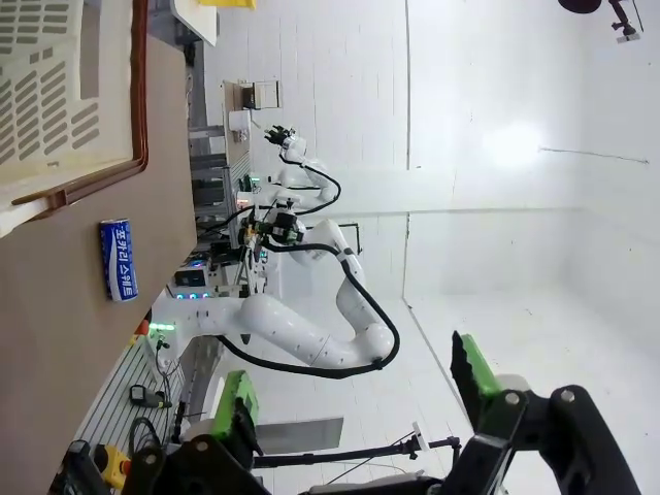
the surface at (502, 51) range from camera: 13 ft
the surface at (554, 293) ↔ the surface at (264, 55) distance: 17 ft
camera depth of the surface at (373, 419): 11 ft
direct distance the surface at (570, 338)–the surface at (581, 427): 16 ft
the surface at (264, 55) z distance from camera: 13 ft
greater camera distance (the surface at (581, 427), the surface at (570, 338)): the surface at (570, 338)
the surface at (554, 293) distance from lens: 16 ft
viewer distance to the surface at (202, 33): 4 ft
